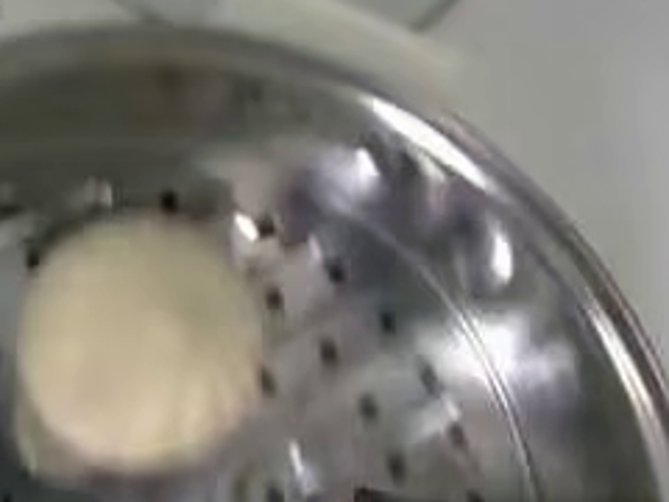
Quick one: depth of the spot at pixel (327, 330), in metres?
That's 0.316 m.
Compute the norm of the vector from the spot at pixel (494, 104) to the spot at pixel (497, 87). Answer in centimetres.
Estimated: 1.0 cm.
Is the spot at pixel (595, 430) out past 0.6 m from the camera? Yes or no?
No
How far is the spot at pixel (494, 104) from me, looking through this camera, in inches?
Depth: 21.3 in.
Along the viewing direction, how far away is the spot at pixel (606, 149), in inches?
The depth is 22.2 in.
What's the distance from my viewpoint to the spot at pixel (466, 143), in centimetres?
Maybe 26.4 cm.
